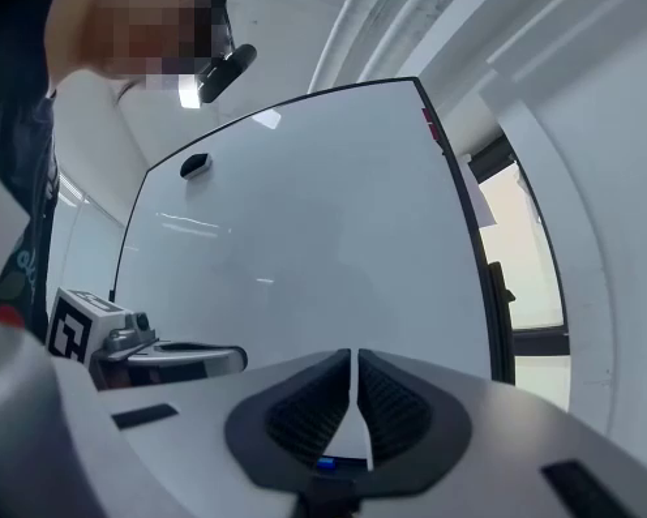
What's the distance to the spot at <345, 315> from the camera position? Give it in centimeters. Tell me briefly.

Roughly 31.7 cm from the viewpoint.

Say the depth of the spot at <288, 101>. Give it in centimeters. Tell me briefly.

Roughly 53.1 cm from the viewpoint.

Of the spot at <425, 183> and the spot at <521, 179>, which is a longer way from the camera? Tell me briefly.

The spot at <521, 179> is more distant.

What depth does the camera see the spot at <295, 341> at? Give it in centimeters. Tell me briefly.

Somewhere near 33.3 cm.

How long would a straight line from the spot at <425, 183> to the spot at <288, 101> be? Give it in centimeters. Tell me briefly.

Just about 52.0 cm.

